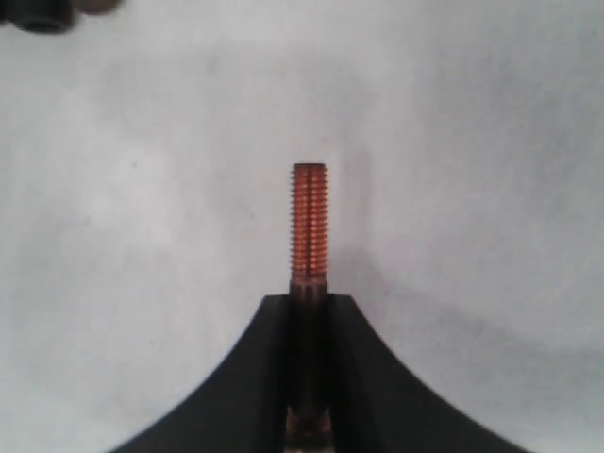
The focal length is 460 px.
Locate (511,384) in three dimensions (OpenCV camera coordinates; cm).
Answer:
(6.4, 5.5, 14.6)

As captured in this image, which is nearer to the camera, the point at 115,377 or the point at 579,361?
the point at 579,361

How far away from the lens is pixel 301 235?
0.11 metres

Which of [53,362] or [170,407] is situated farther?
[53,362]

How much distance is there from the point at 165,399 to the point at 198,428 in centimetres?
14.3

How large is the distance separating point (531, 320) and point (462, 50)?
8.5 cm

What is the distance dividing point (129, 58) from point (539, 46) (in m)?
0.15

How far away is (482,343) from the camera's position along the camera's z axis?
148 millimetres

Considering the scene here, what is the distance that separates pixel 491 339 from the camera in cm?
14.7

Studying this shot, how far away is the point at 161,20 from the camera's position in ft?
0.60

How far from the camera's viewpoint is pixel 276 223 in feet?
0.56

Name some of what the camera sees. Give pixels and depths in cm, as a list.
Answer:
- copper-coloured bolt (309, 221): 11.1 cm

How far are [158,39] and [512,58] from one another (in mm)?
129

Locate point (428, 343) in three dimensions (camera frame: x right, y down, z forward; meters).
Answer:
(0.041, 0.045, 0.154)

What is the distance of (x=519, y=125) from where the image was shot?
141 mm

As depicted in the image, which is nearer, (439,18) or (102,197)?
(439,18)

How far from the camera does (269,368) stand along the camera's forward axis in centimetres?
8.2

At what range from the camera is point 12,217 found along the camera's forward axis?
0.710ft
